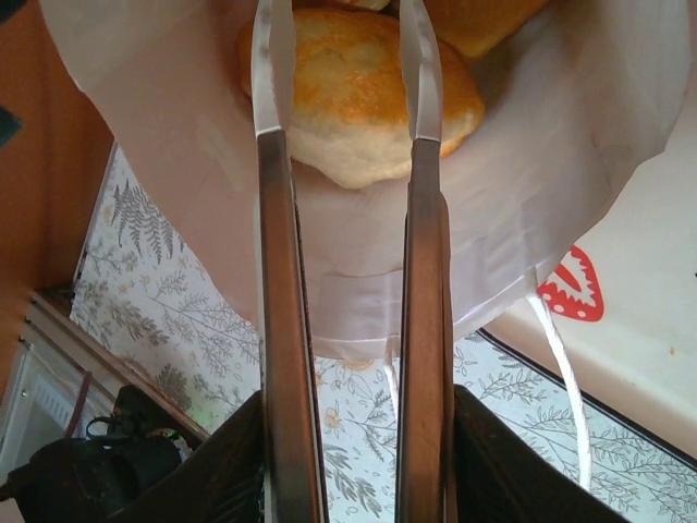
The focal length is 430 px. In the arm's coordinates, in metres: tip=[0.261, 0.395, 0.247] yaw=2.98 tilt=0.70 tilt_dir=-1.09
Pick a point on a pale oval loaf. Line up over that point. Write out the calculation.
Pale oval loaf: pixel (350, 130)
Going straight down, the gripper lands at: (358, 407)
Error right in the image: about -0.052 m
Error up in the image: about 0.110 m
Image right, in the arm's axes = (cos(yaw), sin(yaw)) = (cos(2.98), sin(2.98)) = (-0.987, 0.161)
Image up, in the arm's axes = (-sin(yaw), cos(yaw)) = (-0.161, -0.987)
Move = error right * image right + error up * image up = -0.052 * (-0.987, 0.161) + 0.110 * (-0.161, -0.987) = (0.034, -0.117) m
Goal = tip + move = (0.261, 0.395) + (0.034, -0.117) = (0.295, 0.278) m
Distance to move = sqrt(0.034^2 + (-0.117)^2) = 0.122 m
Lined up before moving (within 0.02 m)? 0.122 >= 0.02, so no
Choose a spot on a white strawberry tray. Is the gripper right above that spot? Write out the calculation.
White strawberry tray: pixel (621, 293)
Going straight down, the gripper lands at: (358, 407)
Error right in the image: about 0.073 m
Error up in the image: about 0.024 m
Image right, in the arm's axes = (cos(yaw), sin(yaw)) = (cos(2.98), sin(2.98)) = (-0.987, 0.161)
Image up, in the arm's axes = (-sin(yaw), cos(yaw)) = (-0.161, -0.987)
Move = error right * image right + error up * image up = 0.073 * (-0.987, 0.161) + 0.024 * (-0.161, -0.987) = (-0.076, -0.012) m
Goal = tip + move = (0.261, 0.395) + (-0.076, -0.012) = (0.185, 0.383) m
Distance to move = sqrt((-0.076)^2 + (-0.012)^2) = 0.077 m
Lined up (within 0.02 m)? 0.077 >= 0.02, so no
